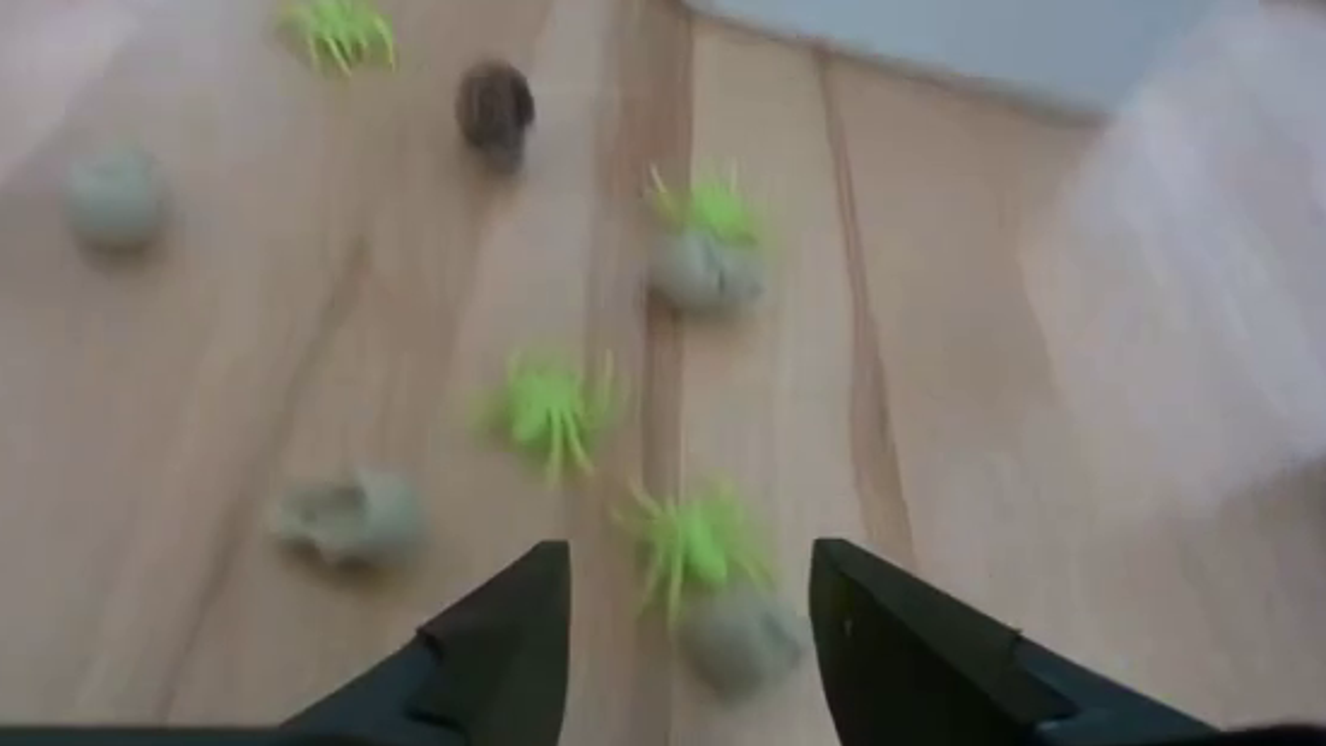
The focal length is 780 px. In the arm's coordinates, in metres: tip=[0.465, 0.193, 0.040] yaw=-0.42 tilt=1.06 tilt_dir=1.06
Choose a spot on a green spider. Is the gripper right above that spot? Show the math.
Green spider: at (694, 547)
Where the gripper would land: (648, 647)
Offset right in the image ≈ 0.009 m
Offset up in the image ≈ 0.019 m
Image right, in the arm's axes = (cos(yaw), sin(yaw)) = (cos(-0.42), sin(-0.42)) = (0.913, -0.408)
Image up, in the arm's axes = (-sin(yaw), cos(yaw)) = (0.408, 0.913)
Move = offset right × image right + offset up × image up = 0.009 × (0.913, -0.408) + 0.019 × (0.408, 0.913) = (0.016, 0.014) m
New position = tip + move = (0.465, 0.193) + (0.016, 0.014) = (0.481, 0.207) m
Distance to move = √(0.016² + 0.014²) = 0.021 m
Lined up (within 0.02 m)? 0.021 ≥ 0.02, so no
